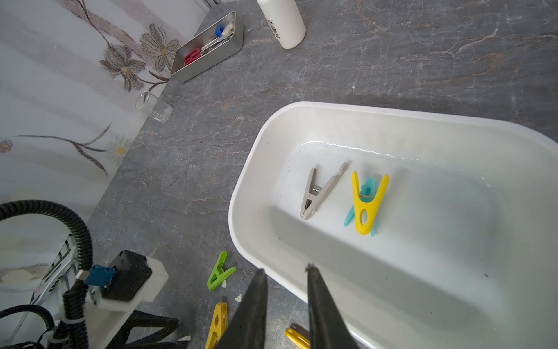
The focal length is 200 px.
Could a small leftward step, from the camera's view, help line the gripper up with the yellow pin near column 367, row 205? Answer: No
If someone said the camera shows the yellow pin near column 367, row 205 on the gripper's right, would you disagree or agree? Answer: Agree
